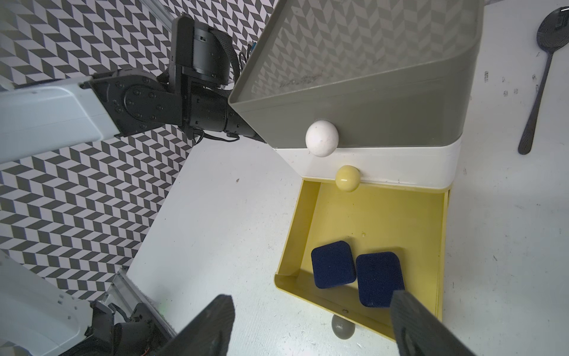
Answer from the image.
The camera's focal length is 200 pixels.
Between point <97, 279> and point <380, 100>, the lens is nearest to point <380, 100>.
Point <469, 211> and point <410, 319> sit about 24.2 cm from each other.
Point <373, 28> is at a depth of 15.1 cm.
The distance between the lens and point <410, 319> is 7.4 cm.
Point <253, 210> appears at a camera distance of 42.5 cm.
Ranking point <487, 97> and point <469, 211> by depth, the farther comes out as point <487, 97>.
